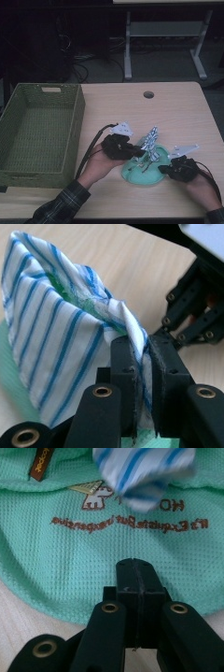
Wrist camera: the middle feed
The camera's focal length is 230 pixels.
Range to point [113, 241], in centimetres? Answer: I'd say 35.1 cm.
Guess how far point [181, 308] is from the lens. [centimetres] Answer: Estimated at 19.6 cm.
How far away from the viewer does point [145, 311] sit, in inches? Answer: It's 10.8 in away.
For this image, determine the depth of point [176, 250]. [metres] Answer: 0.372 m from the camera.
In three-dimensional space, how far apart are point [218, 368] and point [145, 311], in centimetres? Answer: Close to 10.2 cm.
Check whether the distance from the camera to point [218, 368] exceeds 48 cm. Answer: no
